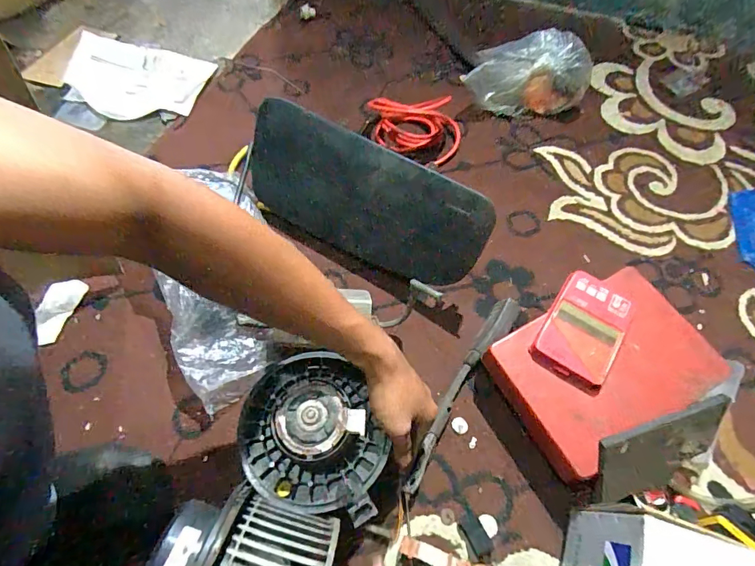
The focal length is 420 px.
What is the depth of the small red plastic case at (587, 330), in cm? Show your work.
Edge pixels: (608, 280), (564, 373)
Physical size ≈ 12.5 cm
Size in pixels = √((608 - 564)² + (373 - 280)²) = 103 px
Distance = focal length × physical size / size in pixels = 420 × 12.5 / 103 = 51.0 cm
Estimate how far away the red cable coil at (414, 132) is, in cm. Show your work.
Edge pixels: (370, 133), (462, 133)
Physical size ≈ 16.3 cm
Size in pixels = 462 - 370 = 92 px
Distance = focal length × physical size / size in pixels = 420 × 16.3 / 92 = 74.4 cm
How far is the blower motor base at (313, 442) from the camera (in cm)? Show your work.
Edge pixels: (313, 350), (313, 514)
Physical size ≈ 16.3 cm
Size in pixels = 514 - 350 = 164 px
Distance = focal length × physical size / size in pixels = 420 × 16.3 / 164 = 41.7 cm
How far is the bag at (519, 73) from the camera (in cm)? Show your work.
Edge pixels: (472, 98), (590, 56)
Physical size ≈ 23.7 cm
Size in pixels = √((590 - 472)² + (98 - 56)²) = 125 px
Distance = focal length × physical size / size in pixels = 420 × 23.7 / 125 = 79.6 cm
